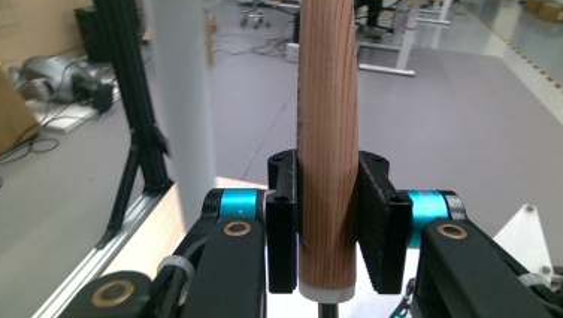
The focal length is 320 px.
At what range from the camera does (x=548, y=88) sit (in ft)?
9.367

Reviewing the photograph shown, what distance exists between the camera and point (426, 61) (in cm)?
324.5

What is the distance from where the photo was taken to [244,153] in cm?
177.4

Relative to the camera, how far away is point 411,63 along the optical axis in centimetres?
319.0

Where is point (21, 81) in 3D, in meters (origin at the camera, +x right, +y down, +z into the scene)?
(-1.465, -0.439, 1.867)

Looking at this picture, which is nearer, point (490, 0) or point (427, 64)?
point (427, 64)

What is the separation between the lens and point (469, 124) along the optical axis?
220.0cm

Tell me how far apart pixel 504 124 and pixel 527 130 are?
0.506 feet

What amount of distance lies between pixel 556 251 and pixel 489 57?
2935mm

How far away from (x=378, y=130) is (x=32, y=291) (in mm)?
1859

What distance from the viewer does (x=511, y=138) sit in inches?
81.82

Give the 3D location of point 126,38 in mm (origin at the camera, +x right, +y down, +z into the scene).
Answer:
(-489, -382, 1035)

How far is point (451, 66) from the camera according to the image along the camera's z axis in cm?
320.3

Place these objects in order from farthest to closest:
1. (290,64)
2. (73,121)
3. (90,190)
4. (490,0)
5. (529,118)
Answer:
(490,0) → (290,64) → (529,118) → (73,121) → (90,190)

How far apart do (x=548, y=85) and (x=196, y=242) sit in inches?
152.57

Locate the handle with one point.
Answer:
[326,133]

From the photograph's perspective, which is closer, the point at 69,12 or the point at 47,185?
the point at 47,185

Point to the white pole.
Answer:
[179, 88]

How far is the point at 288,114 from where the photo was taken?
2.163 meters
